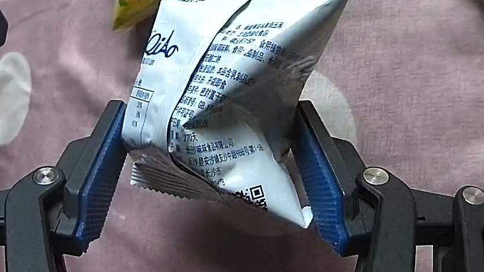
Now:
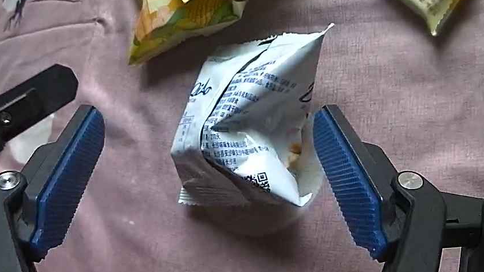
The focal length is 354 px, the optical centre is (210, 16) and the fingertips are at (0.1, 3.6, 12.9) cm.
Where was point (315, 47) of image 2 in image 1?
[337, 6]
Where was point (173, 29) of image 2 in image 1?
out of view
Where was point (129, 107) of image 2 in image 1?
[115, 79]
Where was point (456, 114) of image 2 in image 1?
out of view
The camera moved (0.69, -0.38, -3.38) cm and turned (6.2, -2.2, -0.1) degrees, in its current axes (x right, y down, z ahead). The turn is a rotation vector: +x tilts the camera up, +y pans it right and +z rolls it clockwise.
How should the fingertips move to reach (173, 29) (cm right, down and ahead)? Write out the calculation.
Same point in image 1: out of view, so can't triangulate
Depth ~ 19.7 cm
Right of the camera = (x - centre x) * depth / focal length = (173 - 210) * 19.7 / 354 = -2.1 cm
Down from the camera = (y - centre y) * depth / focal length = (29 - 16) * 19.7 / 354 = 0.7 cm
Offset = (right, down, depth) - fingertips = (-2.1, 0.7, 19.7) - (0.1, 3.6, 12.9) = (-2.2, -2.9, 6.8) cm
Between the fingers? no
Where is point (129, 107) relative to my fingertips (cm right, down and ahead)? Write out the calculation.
Same point in image 1: (115, 79)
Lens distortion: too large to triangulate
Depth ~ 21.3 cm
Right of the camera ~ -5.1 cm
Down from the camera ~ 5.7 cm
Offset = (right, down, depth) - fingertips = (-5.1, 5.7, 21.3) - (0.1, 3.6, 12.9) = (-5.2, 2.1, 8.4) cm
Between the fingers? no
